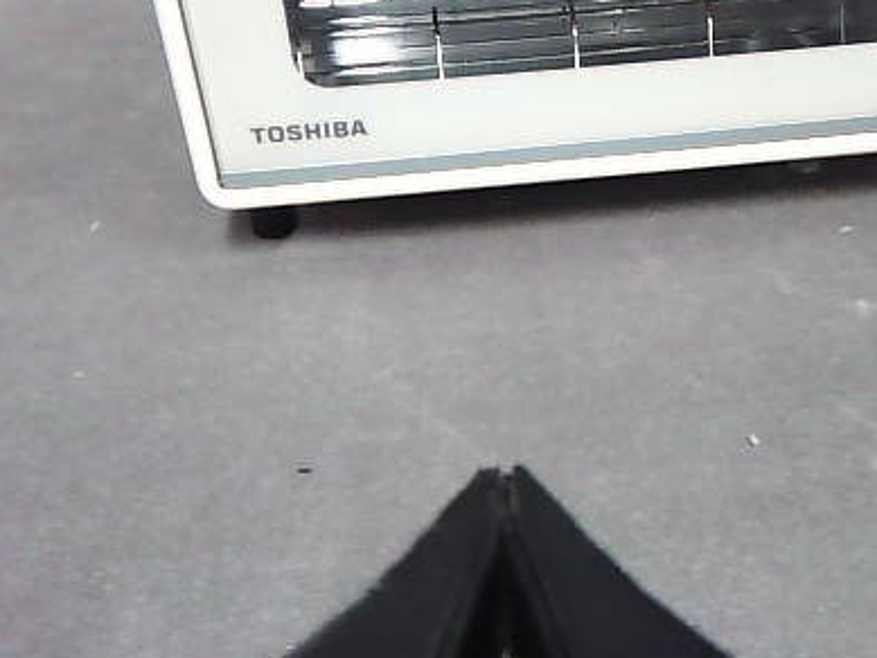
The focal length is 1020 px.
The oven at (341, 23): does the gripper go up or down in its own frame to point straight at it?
Shift up.
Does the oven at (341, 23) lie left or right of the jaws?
Left, I think.
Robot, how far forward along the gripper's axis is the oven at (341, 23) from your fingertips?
261 millimeters from the fingertips.
